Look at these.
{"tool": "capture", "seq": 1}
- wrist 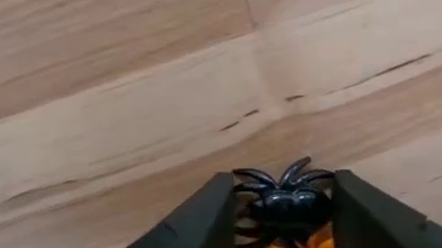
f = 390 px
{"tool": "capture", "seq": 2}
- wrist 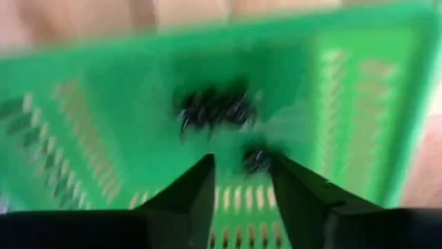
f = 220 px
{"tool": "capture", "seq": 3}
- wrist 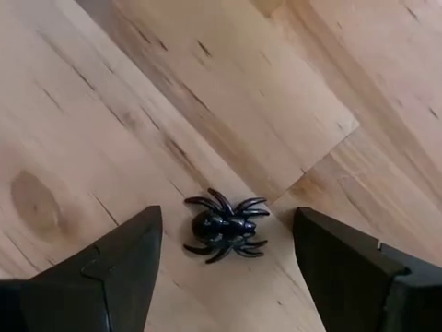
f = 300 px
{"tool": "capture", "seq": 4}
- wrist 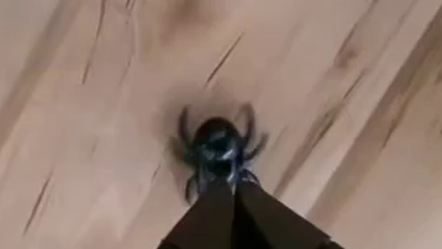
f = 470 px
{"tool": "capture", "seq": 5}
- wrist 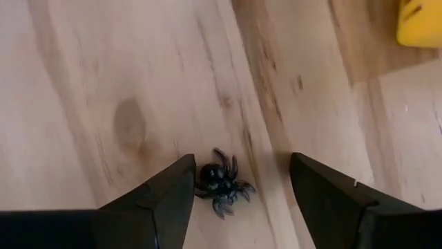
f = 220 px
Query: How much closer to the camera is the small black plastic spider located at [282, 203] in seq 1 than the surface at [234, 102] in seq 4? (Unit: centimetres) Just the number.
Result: 3.6
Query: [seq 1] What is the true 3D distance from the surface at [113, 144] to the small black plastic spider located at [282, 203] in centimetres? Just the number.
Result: 4.9
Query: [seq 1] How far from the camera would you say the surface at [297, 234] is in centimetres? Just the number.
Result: 10.3
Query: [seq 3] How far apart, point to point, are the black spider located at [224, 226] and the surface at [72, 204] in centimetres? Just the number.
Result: 5.4
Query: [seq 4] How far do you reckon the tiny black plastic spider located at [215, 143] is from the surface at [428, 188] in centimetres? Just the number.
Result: 6.6
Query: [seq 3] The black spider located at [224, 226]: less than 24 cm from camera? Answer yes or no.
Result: Yes
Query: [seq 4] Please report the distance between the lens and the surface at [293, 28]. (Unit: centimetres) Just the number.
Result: 13.6
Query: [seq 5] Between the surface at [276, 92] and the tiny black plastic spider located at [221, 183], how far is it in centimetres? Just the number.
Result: 5.1
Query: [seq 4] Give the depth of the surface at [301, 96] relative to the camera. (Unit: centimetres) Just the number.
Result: 13.9
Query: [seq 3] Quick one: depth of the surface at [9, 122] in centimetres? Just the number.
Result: 9.9
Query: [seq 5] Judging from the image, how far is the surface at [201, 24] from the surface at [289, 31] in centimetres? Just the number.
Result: 4.2
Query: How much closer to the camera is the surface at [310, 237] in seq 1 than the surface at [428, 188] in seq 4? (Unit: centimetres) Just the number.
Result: 4.1
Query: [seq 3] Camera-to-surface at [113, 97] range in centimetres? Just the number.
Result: 9.8
